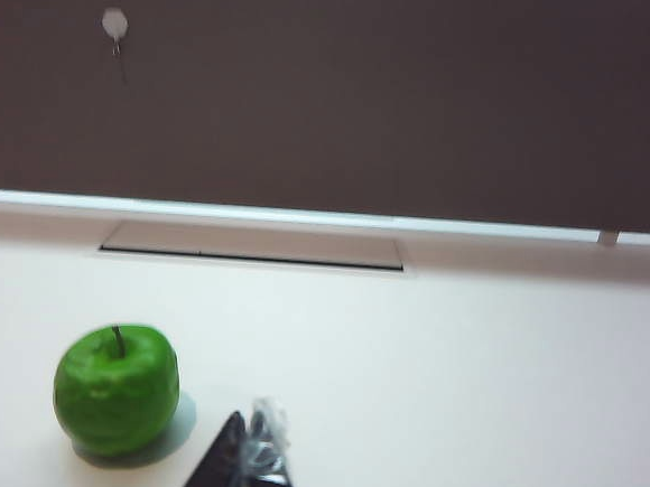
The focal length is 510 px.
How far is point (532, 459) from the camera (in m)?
0.36
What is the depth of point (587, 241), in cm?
73.5
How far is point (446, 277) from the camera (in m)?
0.60
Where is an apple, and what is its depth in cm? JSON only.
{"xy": [118, 390], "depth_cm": 30.8}
